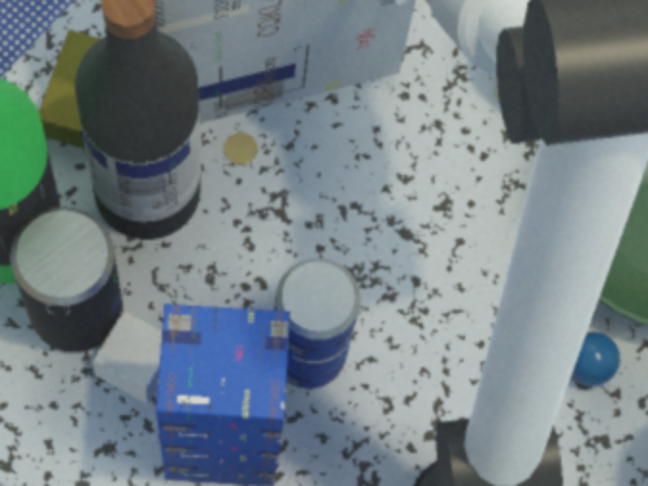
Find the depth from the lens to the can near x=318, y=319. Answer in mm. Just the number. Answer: 1165
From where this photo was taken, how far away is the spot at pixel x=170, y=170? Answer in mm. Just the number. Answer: 1202
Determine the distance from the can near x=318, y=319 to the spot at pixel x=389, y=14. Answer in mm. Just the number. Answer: 227
